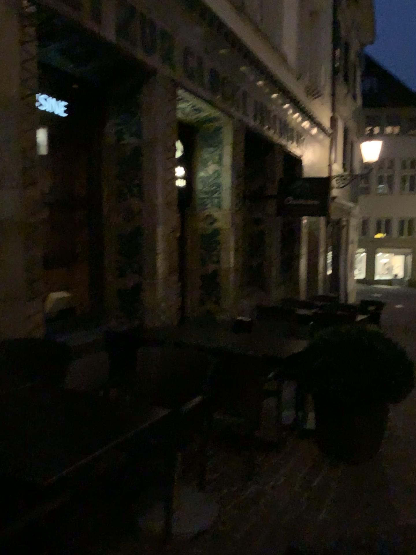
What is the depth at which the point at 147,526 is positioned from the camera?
85.7 inches

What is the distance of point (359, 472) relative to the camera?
9.82 ft

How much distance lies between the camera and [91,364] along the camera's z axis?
388 cm

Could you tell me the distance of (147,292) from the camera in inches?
167

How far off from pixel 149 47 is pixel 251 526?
12.6 ft

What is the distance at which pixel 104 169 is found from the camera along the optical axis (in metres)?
4.29

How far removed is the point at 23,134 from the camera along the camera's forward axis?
2.82 metres

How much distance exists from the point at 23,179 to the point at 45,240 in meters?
1.66

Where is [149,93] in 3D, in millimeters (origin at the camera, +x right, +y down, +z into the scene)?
(-518, -1599, 4152)

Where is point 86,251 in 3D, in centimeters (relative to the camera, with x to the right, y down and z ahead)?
(-118, -19, 451)

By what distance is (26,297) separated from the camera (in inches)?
116

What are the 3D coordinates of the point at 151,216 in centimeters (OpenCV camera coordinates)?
(-50, -50, 420)

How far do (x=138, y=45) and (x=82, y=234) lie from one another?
1782 millimetres

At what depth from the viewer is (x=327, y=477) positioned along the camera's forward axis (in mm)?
2914

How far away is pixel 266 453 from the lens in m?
3.19
